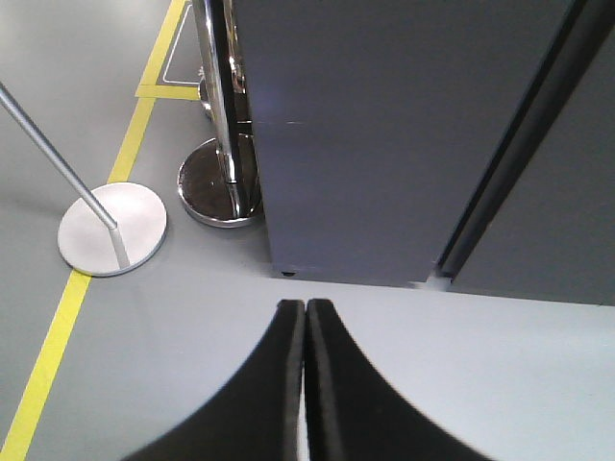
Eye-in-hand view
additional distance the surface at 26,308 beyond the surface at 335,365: 107.0 centimetres.
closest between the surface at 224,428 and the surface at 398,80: The surface at 224,428.
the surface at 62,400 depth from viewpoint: 103.8 centimetres.
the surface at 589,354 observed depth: 108.2 centimetres.
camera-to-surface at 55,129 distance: 146.3 centimetres.
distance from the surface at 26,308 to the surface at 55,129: 59.0 centimetres.
